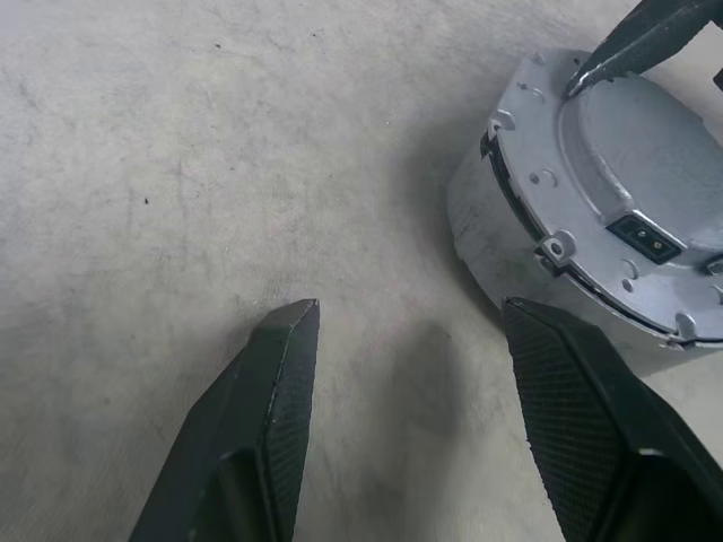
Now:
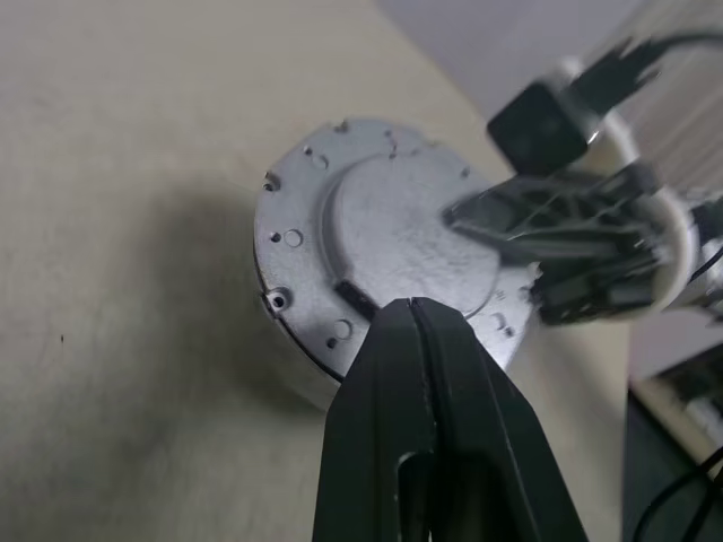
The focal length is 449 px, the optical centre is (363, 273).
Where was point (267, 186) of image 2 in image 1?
moved
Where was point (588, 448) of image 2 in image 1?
out of view
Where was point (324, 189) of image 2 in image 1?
moved
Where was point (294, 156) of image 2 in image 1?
moved
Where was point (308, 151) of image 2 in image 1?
moved
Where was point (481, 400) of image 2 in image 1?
on the gripper
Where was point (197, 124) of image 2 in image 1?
out of view
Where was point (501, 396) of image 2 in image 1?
on the gripper
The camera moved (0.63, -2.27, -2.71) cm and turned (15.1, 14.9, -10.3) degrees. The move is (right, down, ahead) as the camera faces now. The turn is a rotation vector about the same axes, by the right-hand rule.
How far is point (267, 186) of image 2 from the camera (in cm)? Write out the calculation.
In image 1: it moved, so can't triangulate
Depth ≈ 13.7 cm
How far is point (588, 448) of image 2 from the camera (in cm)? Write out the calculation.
In image 1: out of view, so can't triangulate
Depth ≈ 26.4 cm
